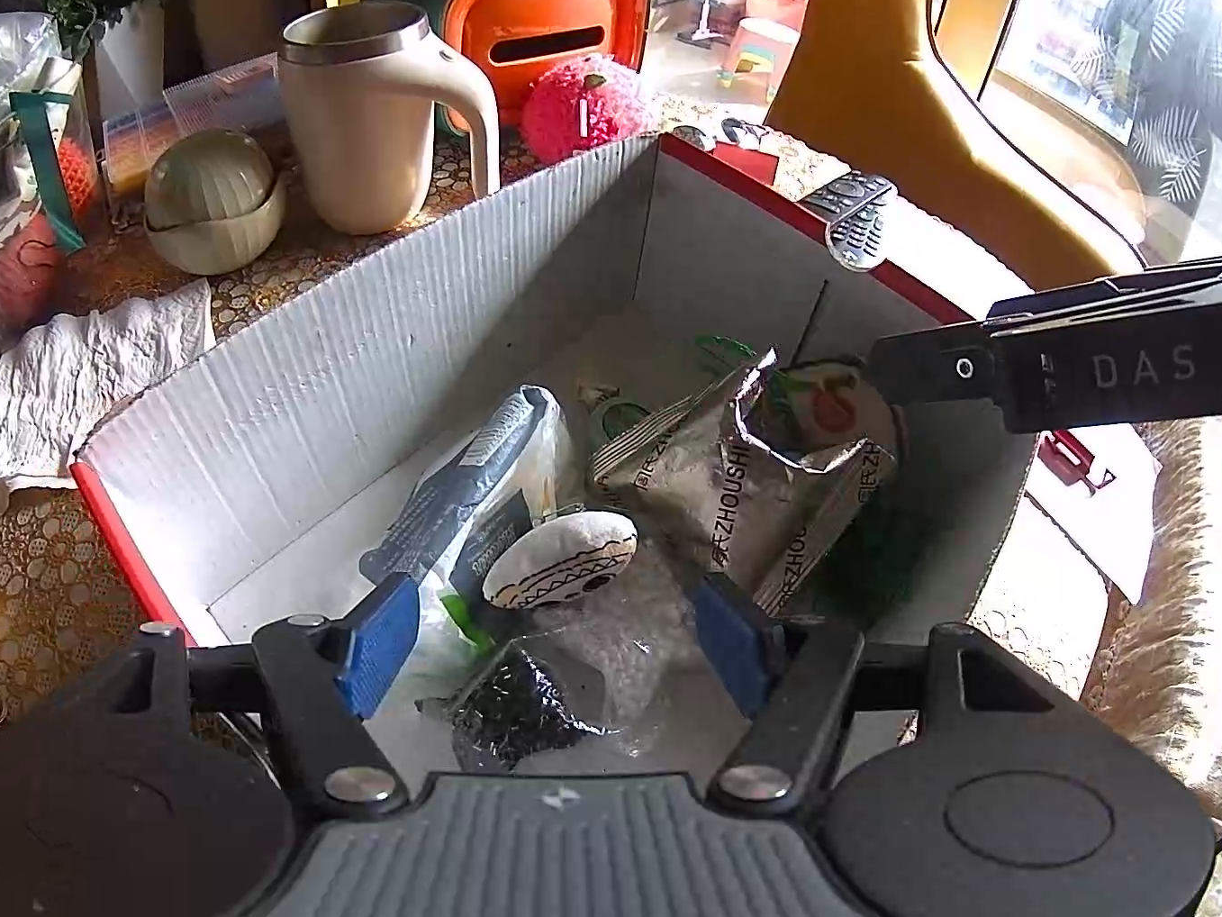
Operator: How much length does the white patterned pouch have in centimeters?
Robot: 5.4
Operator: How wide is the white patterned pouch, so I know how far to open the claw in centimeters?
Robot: 2.6
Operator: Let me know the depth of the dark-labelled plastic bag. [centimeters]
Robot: 21.8
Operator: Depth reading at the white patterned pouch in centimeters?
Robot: 20.9
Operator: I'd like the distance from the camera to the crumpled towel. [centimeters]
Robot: 31.4
